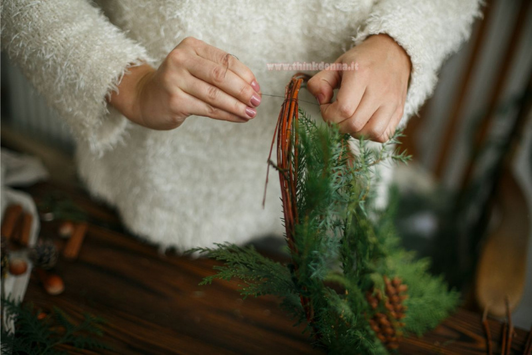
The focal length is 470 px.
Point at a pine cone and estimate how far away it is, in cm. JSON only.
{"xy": [390, 312], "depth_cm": 48.3}
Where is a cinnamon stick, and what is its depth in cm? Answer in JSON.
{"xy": [75, 241], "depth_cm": 58.4}
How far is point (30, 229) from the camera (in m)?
0.59
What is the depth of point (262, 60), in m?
0.48
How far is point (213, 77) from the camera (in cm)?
39.3
